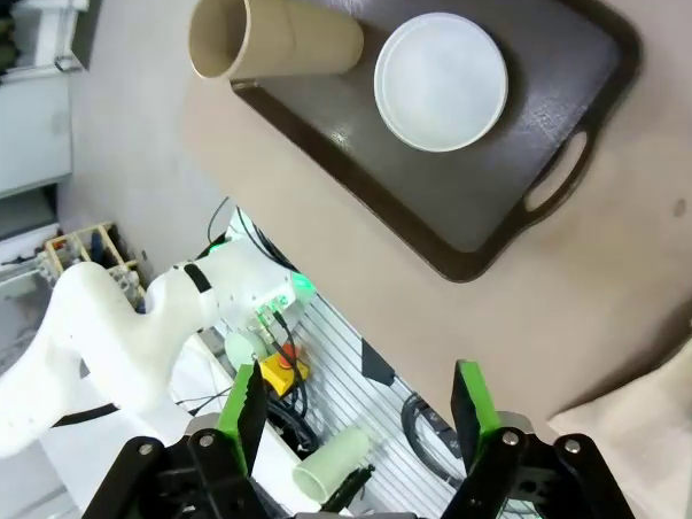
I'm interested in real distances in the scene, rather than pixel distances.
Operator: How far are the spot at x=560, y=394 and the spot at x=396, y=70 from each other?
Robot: 0.35m.
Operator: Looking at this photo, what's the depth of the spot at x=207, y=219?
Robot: 2.16m.
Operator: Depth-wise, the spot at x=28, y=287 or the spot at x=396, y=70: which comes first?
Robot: The spot at x=396, y=70.
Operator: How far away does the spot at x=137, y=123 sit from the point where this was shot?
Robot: 2.41m.
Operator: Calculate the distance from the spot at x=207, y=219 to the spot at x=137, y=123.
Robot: 0.96m.
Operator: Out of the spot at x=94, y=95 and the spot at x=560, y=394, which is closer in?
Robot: The spot at x=560, y=394.
